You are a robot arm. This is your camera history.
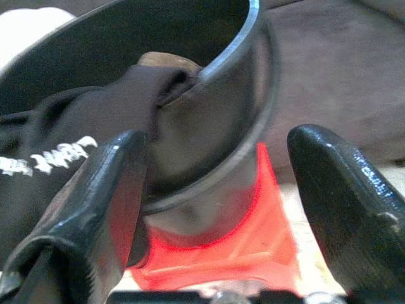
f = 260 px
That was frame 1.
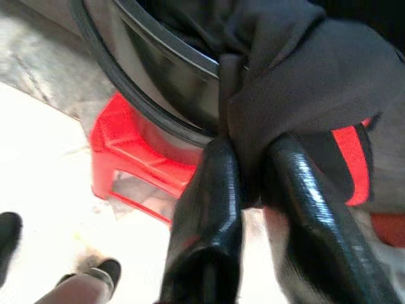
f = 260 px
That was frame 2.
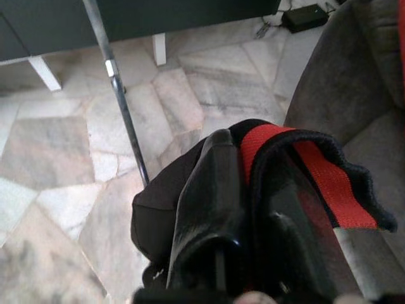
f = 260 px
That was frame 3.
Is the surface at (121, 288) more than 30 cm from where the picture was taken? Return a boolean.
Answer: true
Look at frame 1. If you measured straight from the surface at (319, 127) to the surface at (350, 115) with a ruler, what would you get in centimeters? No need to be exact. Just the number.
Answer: 53
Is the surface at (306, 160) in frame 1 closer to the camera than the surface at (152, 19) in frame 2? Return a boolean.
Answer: true
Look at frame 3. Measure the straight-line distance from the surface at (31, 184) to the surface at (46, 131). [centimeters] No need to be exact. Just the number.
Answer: 18
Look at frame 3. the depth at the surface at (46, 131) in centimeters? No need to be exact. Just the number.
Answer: 82
